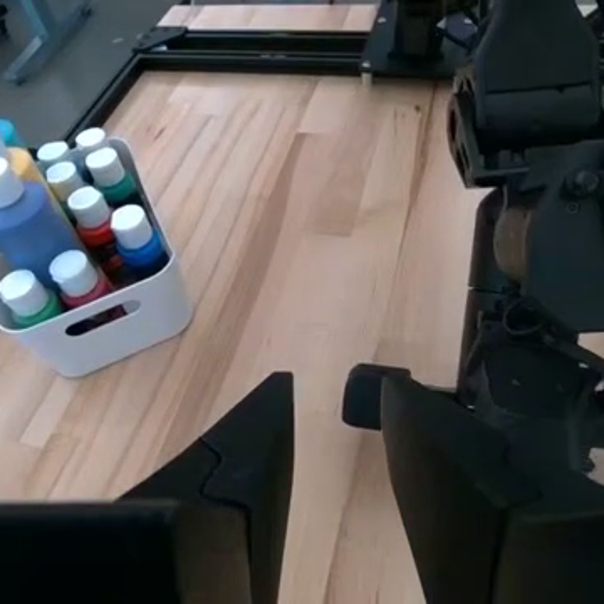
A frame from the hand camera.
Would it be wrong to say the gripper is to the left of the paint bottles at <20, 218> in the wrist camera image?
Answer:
Yes
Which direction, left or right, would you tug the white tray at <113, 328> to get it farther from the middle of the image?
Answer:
Left
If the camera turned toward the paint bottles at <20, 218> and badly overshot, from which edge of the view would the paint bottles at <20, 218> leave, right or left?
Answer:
Right
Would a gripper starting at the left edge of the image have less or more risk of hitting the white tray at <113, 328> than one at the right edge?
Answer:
More
